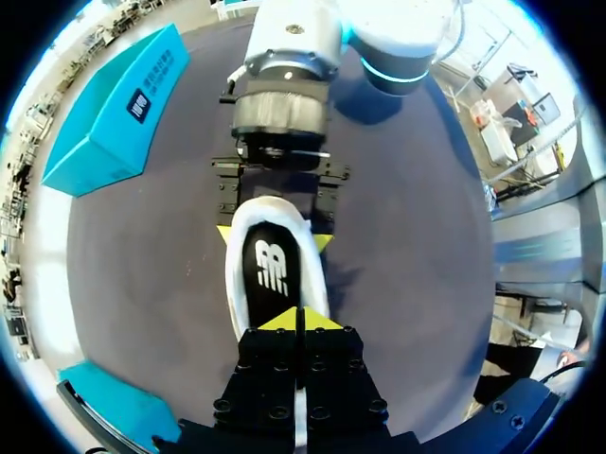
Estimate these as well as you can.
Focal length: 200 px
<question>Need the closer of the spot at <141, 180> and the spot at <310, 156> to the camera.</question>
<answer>The closer one is the spot at <310, 156>.</answer>
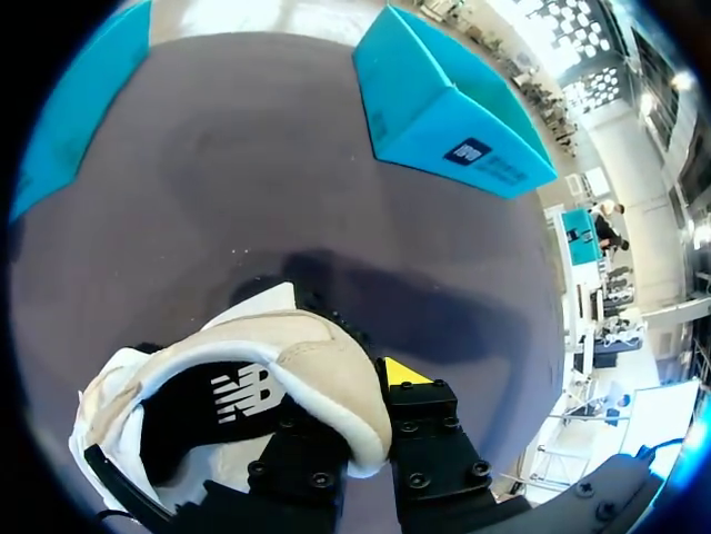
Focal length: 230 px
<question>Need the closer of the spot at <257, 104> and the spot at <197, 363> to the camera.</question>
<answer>The closer one is the spot at <197, 363>.</answer>
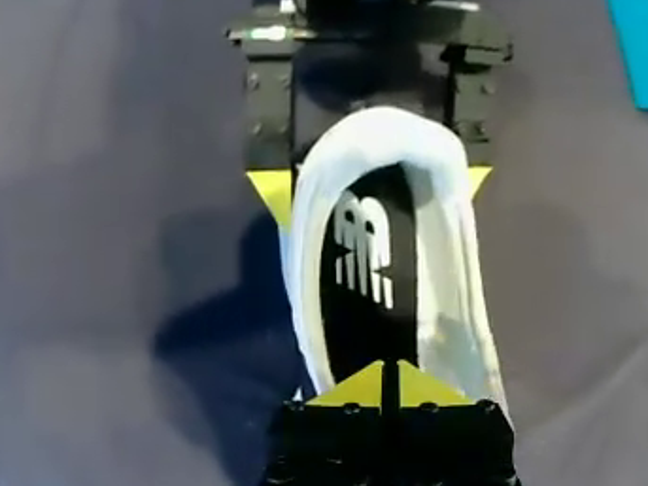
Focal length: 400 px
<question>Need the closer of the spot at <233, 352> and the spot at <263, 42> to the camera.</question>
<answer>The closer one is the spot at <263, 42>.</answer>
